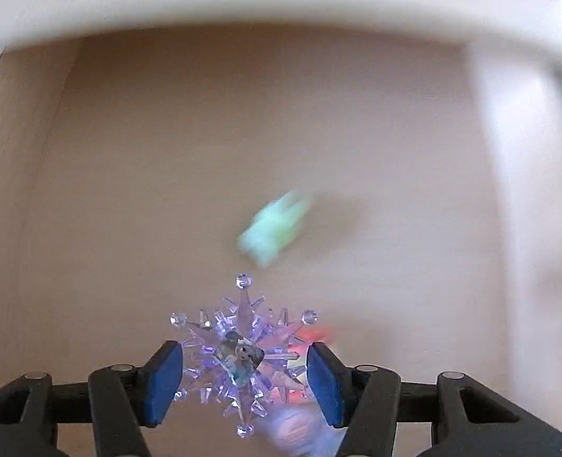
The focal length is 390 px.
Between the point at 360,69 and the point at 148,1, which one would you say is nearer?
the point at 148,1

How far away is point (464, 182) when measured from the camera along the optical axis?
0.278 meters

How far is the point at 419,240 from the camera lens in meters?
0.265

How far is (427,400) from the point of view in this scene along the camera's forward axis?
0.272ft

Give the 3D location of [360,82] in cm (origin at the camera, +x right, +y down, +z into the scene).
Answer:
(6.2, -11.3, 28.5)

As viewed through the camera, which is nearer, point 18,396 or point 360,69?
point 18,396

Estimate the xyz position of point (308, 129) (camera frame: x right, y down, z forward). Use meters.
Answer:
(0.021, -0.073, 0.282)

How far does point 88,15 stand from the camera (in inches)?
7.45

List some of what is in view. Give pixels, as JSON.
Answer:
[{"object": "purple crystal snowflake", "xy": [242, 355]}, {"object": "pale green toy", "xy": [273, 229]}, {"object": "drawer", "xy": [16, 217]}]

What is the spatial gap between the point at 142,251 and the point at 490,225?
0.853ft

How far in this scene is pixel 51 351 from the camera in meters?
0.228

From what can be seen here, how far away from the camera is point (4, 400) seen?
6.4 centimetres

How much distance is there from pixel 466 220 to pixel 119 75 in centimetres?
30.5

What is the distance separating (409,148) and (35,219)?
0.937ft

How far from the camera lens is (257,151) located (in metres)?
0.280

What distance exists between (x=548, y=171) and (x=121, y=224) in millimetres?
308

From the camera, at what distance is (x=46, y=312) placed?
236 millimetres

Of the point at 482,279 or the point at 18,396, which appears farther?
the point at 482,279
